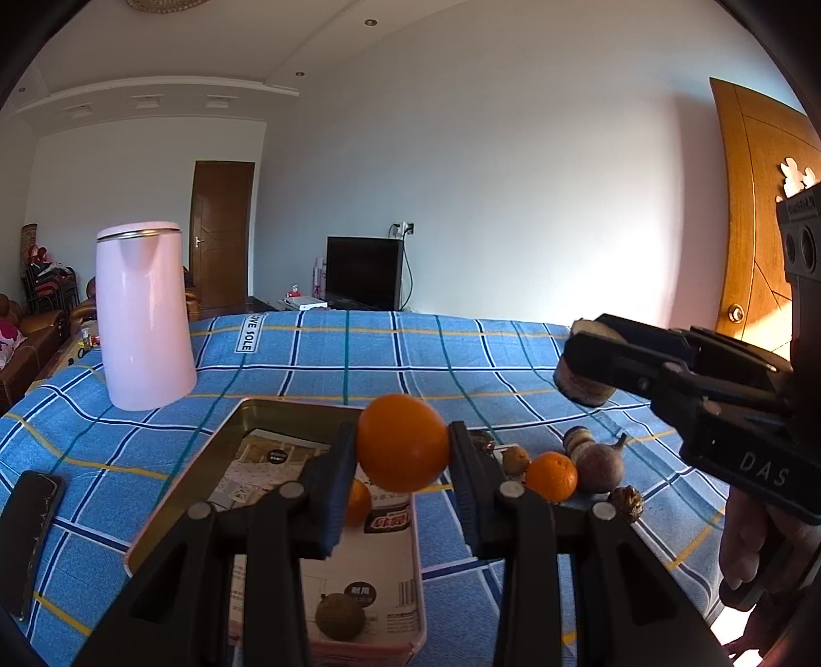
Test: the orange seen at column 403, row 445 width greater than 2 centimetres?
yes

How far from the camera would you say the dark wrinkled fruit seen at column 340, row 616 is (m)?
0.110 metres

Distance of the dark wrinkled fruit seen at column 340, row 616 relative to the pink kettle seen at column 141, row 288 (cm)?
35.0 centimetres

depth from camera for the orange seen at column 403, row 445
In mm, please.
102 millimetres

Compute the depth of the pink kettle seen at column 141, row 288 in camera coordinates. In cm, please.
24.9 centimetres

